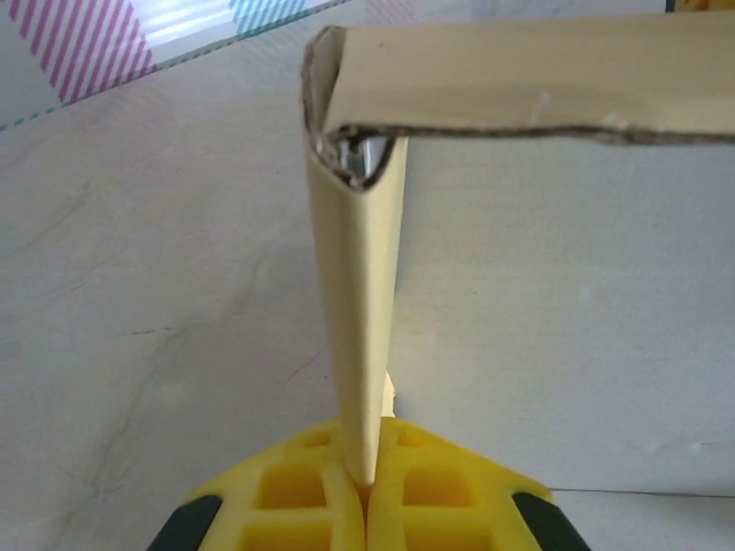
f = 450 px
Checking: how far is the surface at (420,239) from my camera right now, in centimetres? The surface at (420,239) sits about 8.1 centimetres away.
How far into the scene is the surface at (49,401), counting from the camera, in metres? Around 0.182 metres.
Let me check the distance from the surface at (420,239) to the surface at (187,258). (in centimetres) ~18.1 centimetres
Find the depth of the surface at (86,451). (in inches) 6.6 inches from the camera.
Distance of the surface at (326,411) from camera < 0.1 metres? no
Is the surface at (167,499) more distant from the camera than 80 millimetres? yes
